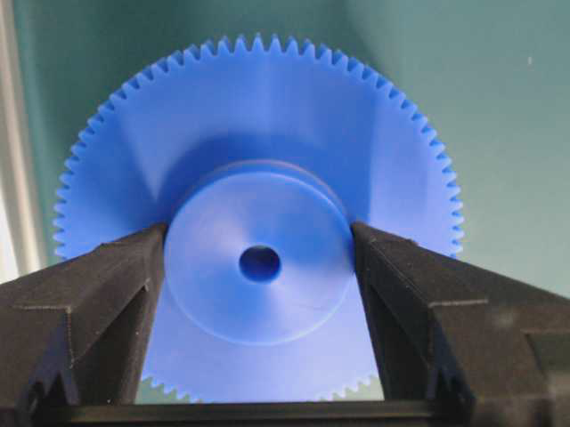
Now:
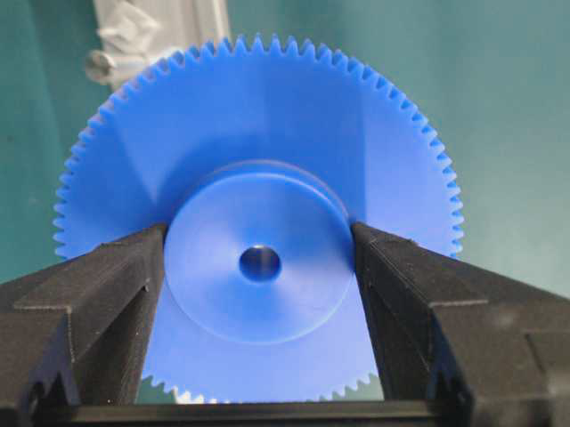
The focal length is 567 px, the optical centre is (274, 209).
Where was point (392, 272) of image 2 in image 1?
on the gripper
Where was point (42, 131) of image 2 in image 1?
out of view
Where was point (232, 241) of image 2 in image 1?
moved
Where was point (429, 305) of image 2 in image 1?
on the gripper
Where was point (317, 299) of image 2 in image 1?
moved
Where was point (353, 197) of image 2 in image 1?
moved
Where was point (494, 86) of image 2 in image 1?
out of view
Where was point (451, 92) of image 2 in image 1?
out of view
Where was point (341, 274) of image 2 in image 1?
moved
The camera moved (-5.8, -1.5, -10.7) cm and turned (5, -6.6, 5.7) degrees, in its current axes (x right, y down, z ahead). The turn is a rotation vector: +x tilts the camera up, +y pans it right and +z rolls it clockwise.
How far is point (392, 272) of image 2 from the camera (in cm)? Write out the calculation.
Same point in image 1: it moves with the camera, so can't triangulate
Depth by eye ≈ 12.2 cm
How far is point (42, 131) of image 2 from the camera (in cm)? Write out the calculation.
Same point in image 1: out of view, so can't triangulate
Depth by eye ≈ 31.5 cm
